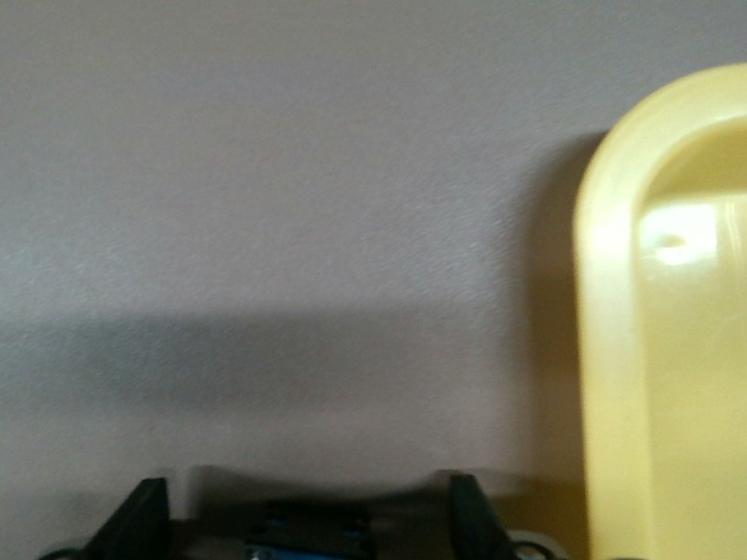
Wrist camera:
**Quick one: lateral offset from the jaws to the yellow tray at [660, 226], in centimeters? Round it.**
10 centimeters right or so.

